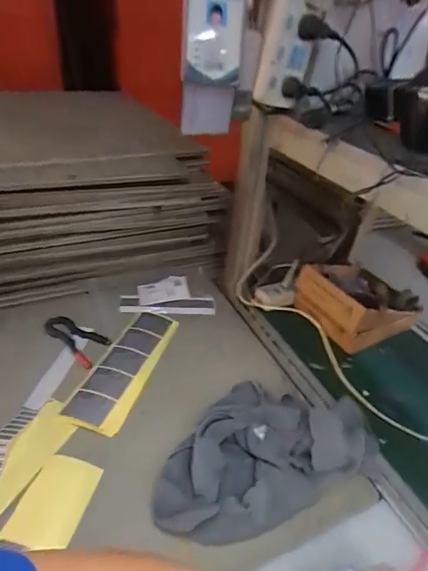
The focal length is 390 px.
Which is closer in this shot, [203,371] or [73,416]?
[73,416]

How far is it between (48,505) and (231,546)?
0.242 m

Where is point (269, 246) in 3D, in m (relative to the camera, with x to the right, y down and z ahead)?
(0.124, -0.087, 0.871)

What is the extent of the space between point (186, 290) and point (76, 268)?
239mm

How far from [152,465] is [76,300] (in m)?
0.425

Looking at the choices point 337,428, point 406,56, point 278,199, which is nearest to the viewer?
point 337,428

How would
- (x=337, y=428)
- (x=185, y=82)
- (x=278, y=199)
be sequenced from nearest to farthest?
(x=185, y=82) < (x=337, y=428) < (x=278, y=199)

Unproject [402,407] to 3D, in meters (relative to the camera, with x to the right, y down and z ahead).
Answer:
(0.369, 0.238, 0.766)

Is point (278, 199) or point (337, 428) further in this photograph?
point (278, 199)

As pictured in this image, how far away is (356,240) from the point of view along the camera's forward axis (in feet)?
3.331

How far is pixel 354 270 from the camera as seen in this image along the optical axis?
96.9 cm

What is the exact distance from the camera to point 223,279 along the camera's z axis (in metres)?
0.865

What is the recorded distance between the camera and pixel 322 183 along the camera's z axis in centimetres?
104.5

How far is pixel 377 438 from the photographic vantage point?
627 mm

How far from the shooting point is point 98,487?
0.540 meters

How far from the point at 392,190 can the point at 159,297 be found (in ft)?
1.684

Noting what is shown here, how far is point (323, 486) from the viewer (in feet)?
1.754

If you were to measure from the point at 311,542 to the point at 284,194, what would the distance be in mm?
914

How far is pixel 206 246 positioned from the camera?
930 millimetres

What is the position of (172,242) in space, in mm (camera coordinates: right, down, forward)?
(-93, -98, 887)

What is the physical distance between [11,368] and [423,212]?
74.3 centimetres

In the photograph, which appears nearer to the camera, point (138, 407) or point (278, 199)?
point (138, 407)

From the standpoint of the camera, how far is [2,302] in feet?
2.661
